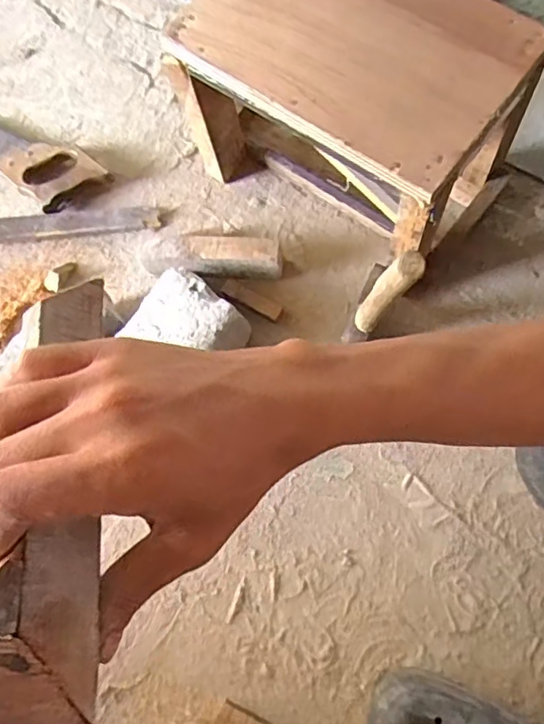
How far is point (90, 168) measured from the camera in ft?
2.491

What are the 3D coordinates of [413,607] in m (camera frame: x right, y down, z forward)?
(0.149, 0.258, 0.592)

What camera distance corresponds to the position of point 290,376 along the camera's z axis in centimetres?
25.4

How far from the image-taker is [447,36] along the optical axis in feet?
1.809

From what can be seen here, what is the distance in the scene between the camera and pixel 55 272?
2.419 feet

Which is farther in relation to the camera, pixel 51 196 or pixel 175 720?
pixel 51 196

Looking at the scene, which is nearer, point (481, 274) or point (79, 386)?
point (79, 386)

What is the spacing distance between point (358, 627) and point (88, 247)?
0.564 metres

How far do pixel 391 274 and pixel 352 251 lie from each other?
225 mm

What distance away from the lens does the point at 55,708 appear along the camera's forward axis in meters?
0.210

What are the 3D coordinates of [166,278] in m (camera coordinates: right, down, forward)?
(-0.118, -0.094, 0.667)

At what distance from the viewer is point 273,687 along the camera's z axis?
0.581m

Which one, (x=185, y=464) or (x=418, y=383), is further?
(x=418, y=383)

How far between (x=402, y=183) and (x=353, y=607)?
0.429 meters

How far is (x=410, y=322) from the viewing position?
2.245 ft

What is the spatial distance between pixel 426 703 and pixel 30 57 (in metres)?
0.975

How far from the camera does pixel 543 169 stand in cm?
74.9

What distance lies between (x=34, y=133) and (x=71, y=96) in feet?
0.246

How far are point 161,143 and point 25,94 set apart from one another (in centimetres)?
21.8

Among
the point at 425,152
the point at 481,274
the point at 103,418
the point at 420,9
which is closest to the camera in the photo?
the point at 103,418

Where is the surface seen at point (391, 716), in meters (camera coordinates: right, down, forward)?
(0.107, 0.318, 0.505)

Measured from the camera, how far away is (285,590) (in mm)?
612

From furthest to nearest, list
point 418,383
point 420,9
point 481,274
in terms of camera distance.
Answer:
1. point 481,274
2. point 420,9
3. point 418,383
